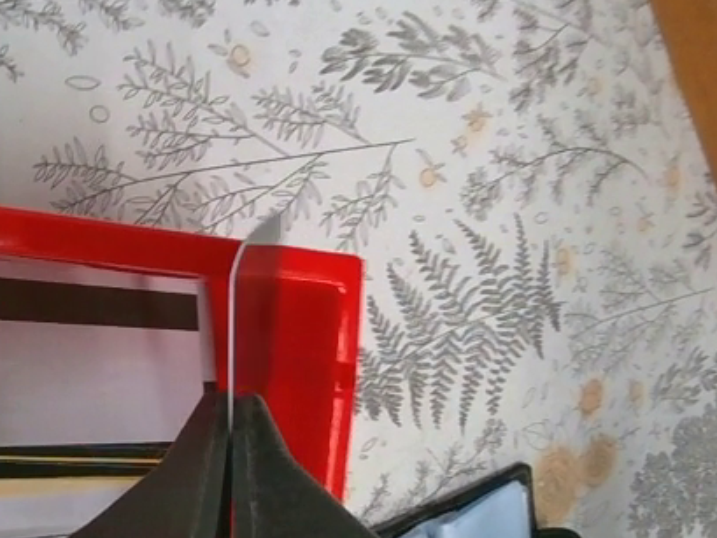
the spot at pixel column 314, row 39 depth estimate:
30.6 centimeters
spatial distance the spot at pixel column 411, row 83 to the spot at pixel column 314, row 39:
5.5 centimeters
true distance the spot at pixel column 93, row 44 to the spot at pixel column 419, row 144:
15.4 centimeters
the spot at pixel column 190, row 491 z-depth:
8.9 centimeters
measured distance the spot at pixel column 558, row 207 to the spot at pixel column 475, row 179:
6.5 centimeters
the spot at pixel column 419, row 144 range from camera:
34.6 centimeters
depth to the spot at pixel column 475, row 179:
37.1 centimeters
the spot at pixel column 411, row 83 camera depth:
34.2 centimeters
